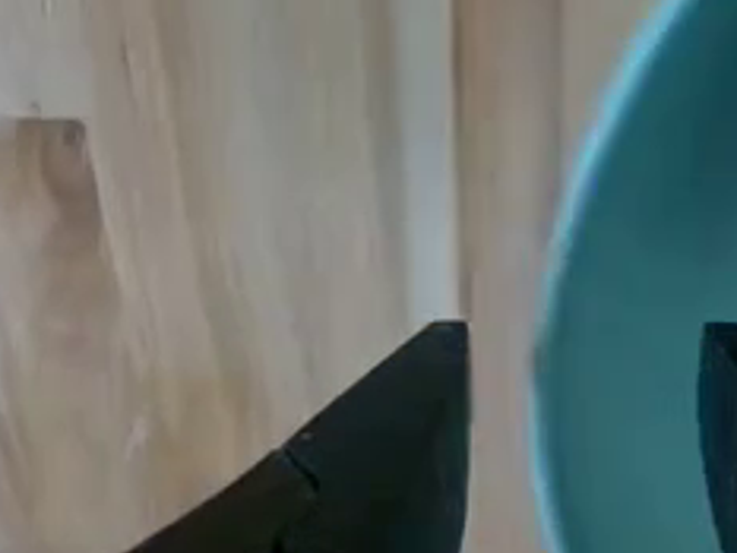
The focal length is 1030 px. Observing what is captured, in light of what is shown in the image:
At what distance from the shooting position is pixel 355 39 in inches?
4.59

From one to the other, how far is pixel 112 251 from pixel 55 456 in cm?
3.8

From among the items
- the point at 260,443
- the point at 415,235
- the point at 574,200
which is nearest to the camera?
the point at 574,200

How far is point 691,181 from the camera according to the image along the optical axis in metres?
0.11

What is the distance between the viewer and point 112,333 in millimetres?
145

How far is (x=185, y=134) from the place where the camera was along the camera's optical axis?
0.13 m

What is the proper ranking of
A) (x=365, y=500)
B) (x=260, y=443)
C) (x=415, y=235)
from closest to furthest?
(x=365, y=500)
(x=415, y=235)
(x=260, y=443)

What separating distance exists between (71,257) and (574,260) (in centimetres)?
6.7

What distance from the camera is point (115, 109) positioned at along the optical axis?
0.13 meters

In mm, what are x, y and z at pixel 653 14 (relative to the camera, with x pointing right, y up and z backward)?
(32, 29, -109)

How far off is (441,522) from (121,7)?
0.07m

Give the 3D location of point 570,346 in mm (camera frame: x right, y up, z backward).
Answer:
(23, -8, -115)

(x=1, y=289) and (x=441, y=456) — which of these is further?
(x=1, y=289)

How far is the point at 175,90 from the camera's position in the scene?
124 mm

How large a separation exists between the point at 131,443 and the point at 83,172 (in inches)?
1.72

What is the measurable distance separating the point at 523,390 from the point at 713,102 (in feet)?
0.17

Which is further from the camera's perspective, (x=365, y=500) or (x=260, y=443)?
(x=260, y=443)

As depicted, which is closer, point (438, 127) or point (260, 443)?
point (438, 127)

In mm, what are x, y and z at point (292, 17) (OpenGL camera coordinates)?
(-8, 29, -116)

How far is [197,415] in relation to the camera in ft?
0.49

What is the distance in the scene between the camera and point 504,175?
0.403 ft

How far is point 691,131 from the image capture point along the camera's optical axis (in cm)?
10.6
